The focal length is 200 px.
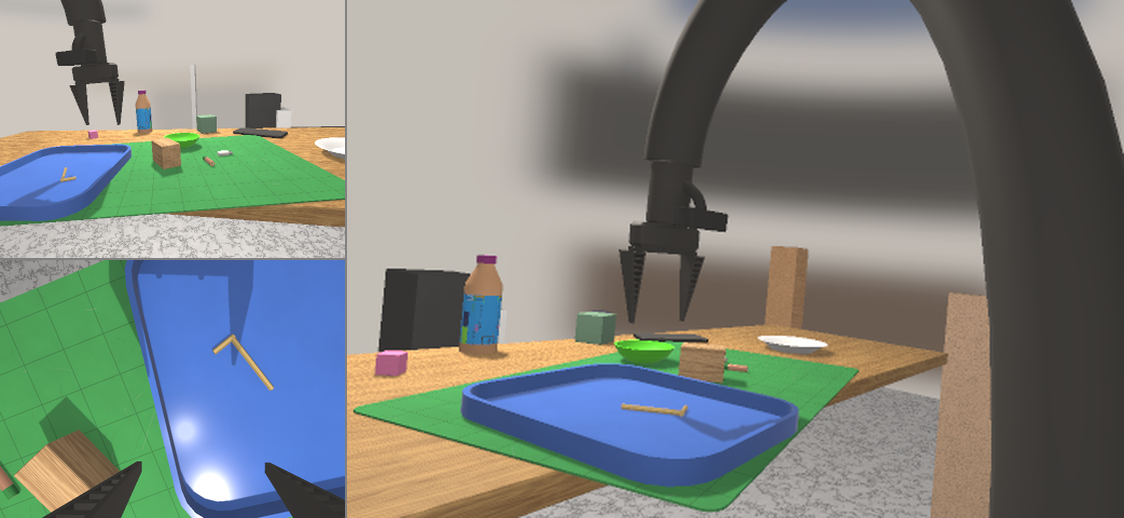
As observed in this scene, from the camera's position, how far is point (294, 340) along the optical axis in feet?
0.630

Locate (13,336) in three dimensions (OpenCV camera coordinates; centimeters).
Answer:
(-16.9, -5.6, 23.2)

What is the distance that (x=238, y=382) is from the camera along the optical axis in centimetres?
20.2

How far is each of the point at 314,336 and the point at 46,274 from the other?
4.615ft

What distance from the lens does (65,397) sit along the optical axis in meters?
0.230

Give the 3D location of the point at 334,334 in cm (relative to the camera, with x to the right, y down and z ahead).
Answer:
(17.1, -5.8, 18.7)

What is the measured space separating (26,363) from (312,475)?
0.337 m

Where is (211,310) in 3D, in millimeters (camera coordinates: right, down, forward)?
(42, -83, 201)

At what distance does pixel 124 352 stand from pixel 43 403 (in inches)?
4.18

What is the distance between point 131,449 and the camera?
22.5 centimetres

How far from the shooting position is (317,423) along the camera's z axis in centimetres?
19.4

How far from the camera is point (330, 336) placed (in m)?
0.187

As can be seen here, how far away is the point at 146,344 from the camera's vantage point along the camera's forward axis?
193 mm

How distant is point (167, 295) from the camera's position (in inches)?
8.10

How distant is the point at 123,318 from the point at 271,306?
0.156 metres

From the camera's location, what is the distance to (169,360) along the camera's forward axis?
210 millimetres
